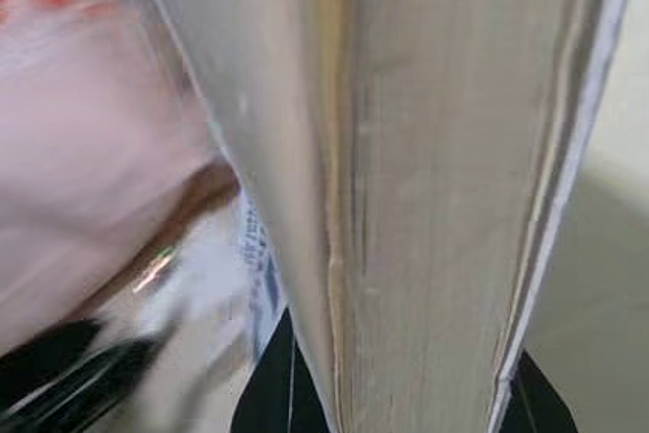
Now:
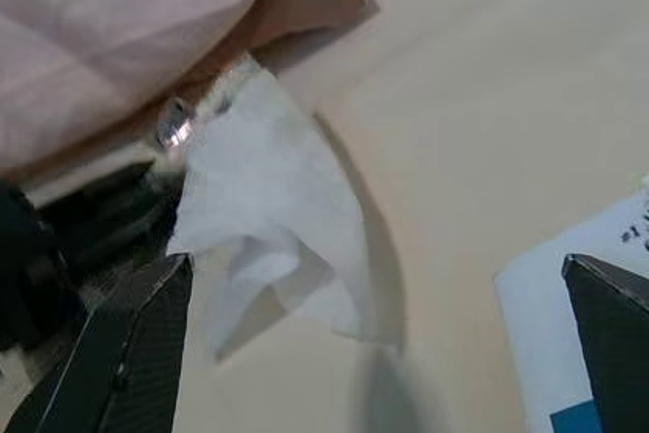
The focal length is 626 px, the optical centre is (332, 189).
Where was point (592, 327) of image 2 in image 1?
on the gripper
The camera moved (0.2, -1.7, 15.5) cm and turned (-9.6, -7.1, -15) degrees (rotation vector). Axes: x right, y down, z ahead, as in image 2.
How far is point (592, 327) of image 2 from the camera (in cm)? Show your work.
Match in image 1: it moves with the camera, so can't triangulate
Estimated depth ≈ 10.0 cm
